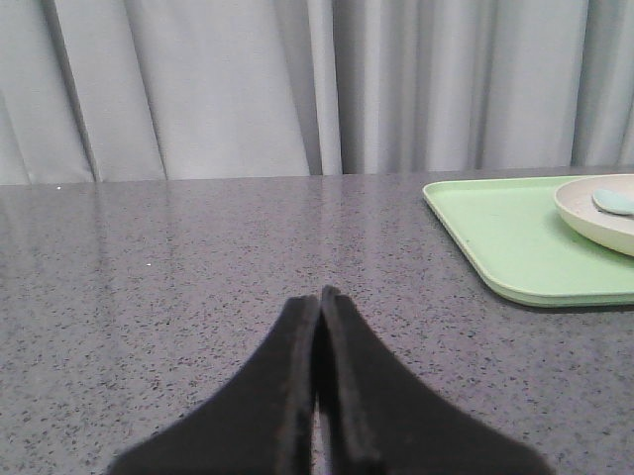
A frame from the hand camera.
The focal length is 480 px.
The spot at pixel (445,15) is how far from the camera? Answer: 602 mm.
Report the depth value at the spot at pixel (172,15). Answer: 593 mm.
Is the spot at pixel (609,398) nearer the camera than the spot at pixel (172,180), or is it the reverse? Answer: The spot at pixel (609,398).
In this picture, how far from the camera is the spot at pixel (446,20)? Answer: 603 mm.
